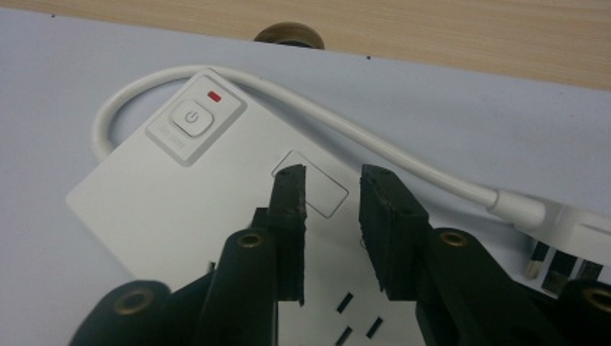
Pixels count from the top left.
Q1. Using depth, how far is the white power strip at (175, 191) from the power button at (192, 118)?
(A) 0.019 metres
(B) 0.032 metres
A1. B

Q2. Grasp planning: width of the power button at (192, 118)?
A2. 0.012 metres.

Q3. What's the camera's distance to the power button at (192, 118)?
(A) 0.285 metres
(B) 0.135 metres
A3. B

